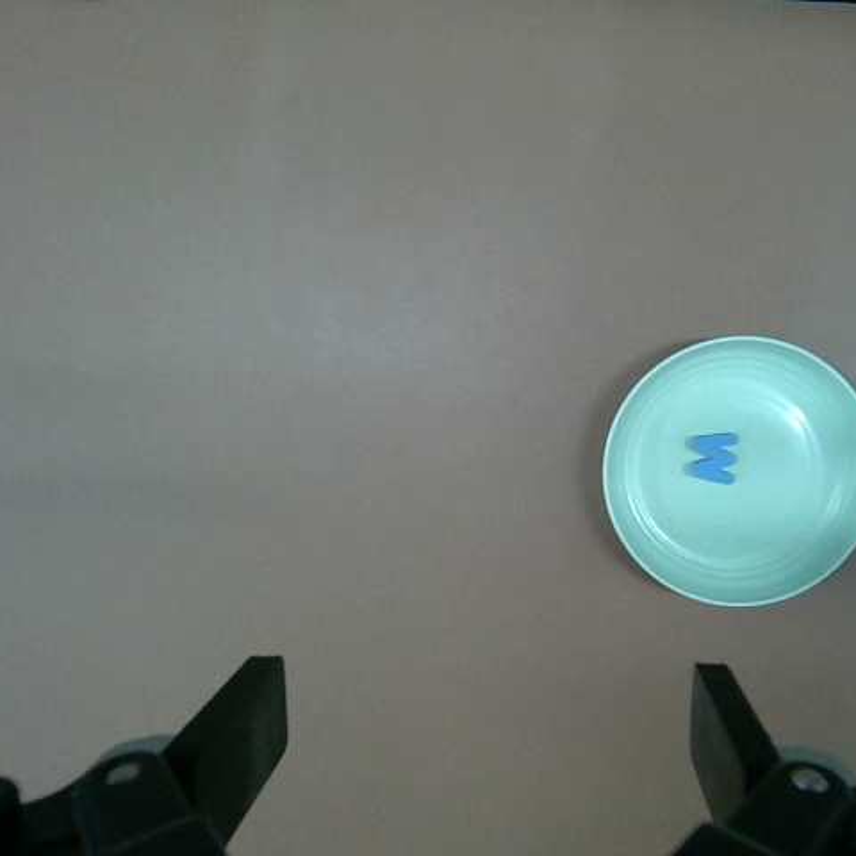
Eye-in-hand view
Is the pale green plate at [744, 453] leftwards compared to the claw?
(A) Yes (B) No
B
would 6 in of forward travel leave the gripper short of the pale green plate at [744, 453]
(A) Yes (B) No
A
